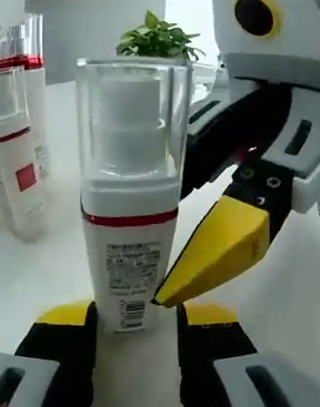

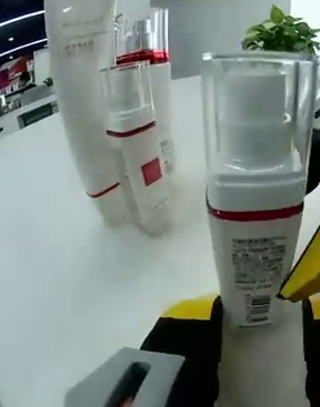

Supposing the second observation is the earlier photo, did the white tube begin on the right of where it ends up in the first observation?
yes

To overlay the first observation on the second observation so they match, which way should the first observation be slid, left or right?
right

